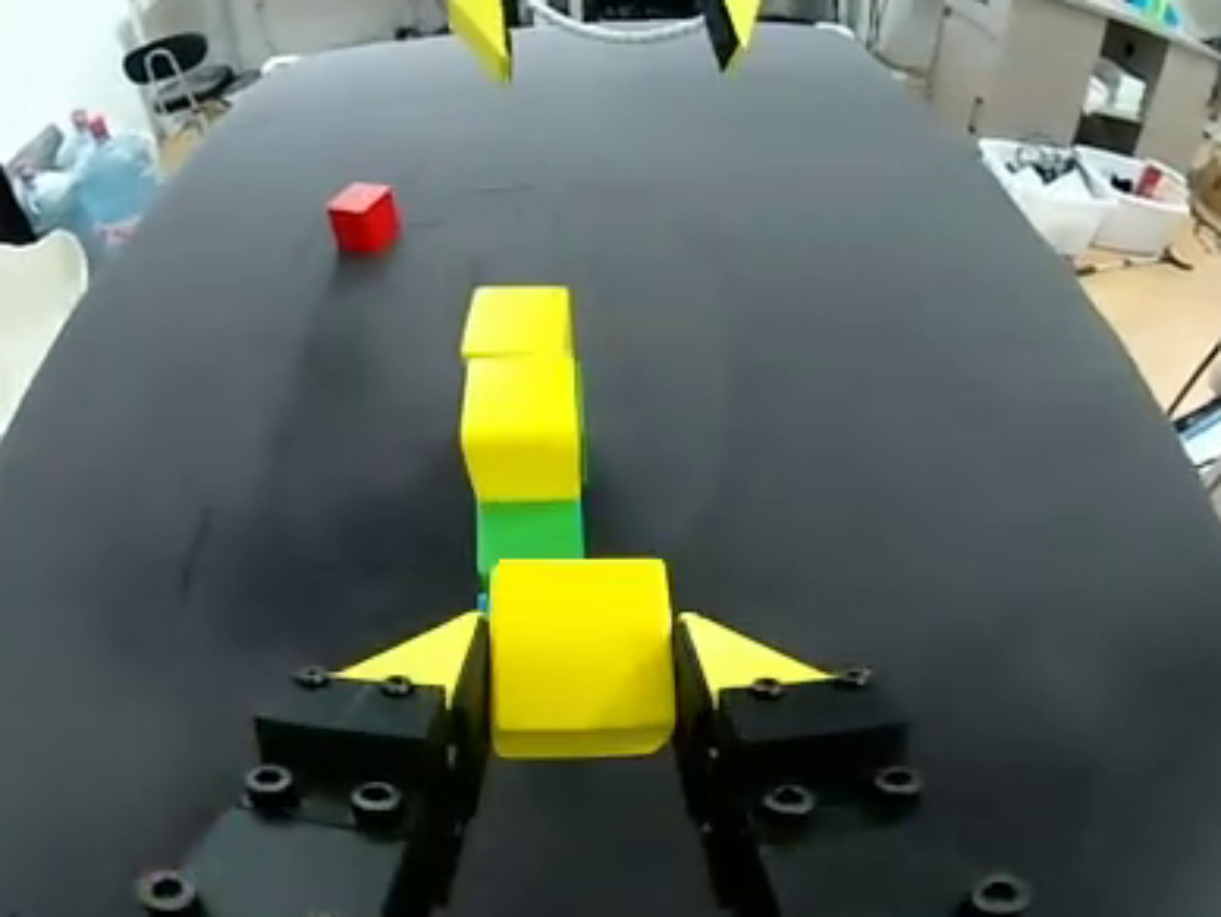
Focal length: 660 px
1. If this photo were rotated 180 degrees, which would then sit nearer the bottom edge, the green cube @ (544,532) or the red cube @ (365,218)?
The red cube
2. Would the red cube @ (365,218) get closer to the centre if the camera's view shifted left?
Yes
